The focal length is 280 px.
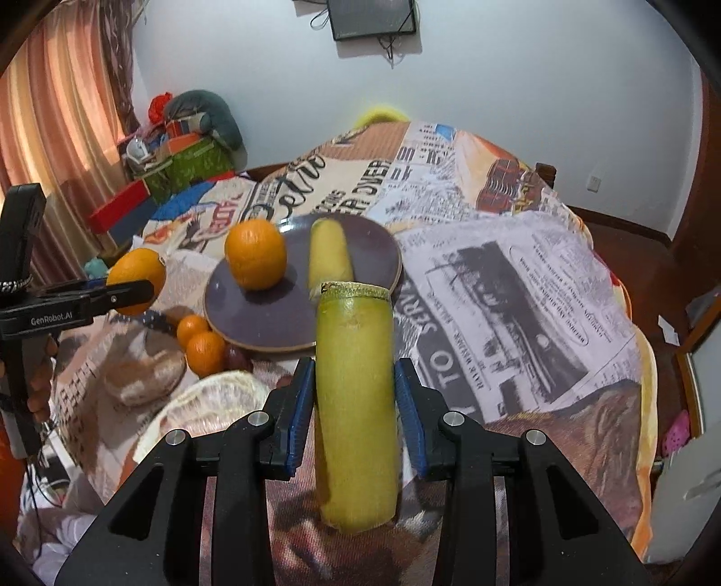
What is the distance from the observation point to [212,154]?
4.540ft

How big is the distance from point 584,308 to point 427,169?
36.0 cm

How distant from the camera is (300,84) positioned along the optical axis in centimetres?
115.5

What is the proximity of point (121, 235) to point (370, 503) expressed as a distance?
122.6 cm

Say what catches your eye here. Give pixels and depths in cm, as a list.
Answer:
- plate [271, 325]: 22.8 cm

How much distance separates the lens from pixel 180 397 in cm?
16.1

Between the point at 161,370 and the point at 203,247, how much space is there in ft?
0.645

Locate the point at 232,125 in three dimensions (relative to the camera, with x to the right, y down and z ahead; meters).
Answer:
(-0.720, -1.042, 1.332)

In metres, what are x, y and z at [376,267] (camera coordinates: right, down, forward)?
(0.021, -0.028, 0.247)

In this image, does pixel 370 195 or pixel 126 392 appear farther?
pixel 370 195

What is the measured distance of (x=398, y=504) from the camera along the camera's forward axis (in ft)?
0.384

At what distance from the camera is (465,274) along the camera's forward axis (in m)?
0.239

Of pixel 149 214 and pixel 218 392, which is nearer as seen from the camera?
pixel 218 392

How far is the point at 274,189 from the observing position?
0.441 meters

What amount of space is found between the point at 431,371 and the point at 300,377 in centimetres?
10.4

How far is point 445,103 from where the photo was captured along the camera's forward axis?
107.4cm

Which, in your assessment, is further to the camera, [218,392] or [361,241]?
[361,241]

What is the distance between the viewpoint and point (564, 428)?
0.139 metres
